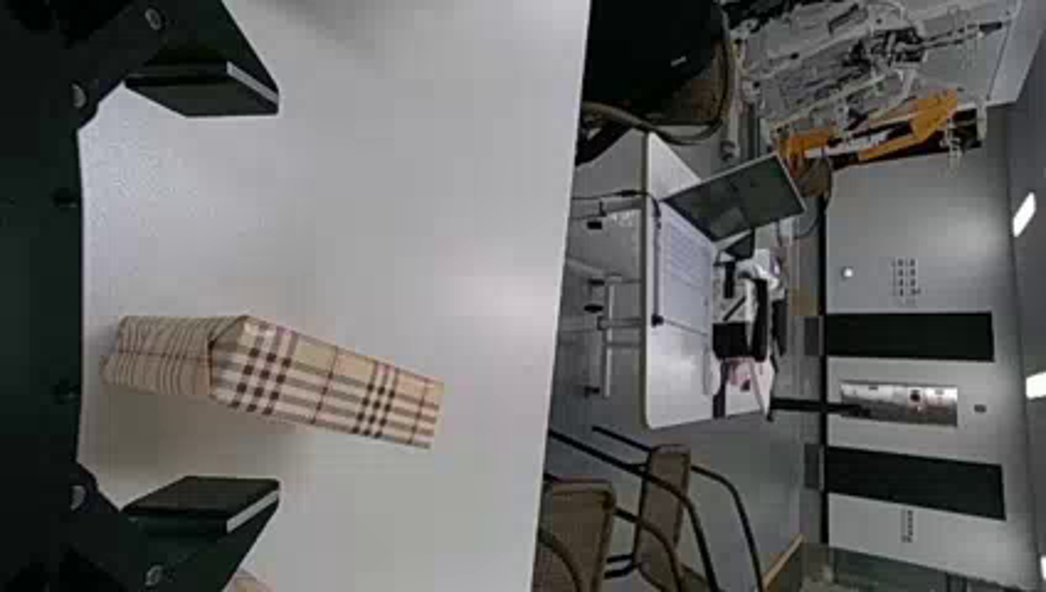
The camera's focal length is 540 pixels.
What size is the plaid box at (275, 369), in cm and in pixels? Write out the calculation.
True span ≈ 13.8 cm
Edges: (120, 337), (441, 405)
Apparent span = √((441 − 120)² + (405 − 337)²) = 328 px
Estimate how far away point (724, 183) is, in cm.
105.2
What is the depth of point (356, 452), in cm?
33.9
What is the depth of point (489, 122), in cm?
46.6
